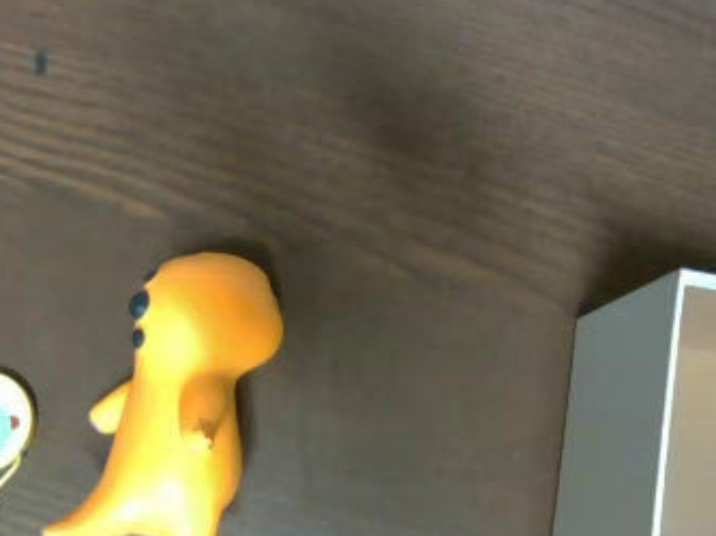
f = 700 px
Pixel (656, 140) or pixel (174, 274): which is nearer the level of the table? Pixel (656, 140)
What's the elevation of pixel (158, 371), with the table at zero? 5.7 cm
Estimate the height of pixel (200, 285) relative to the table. 5.9 cm
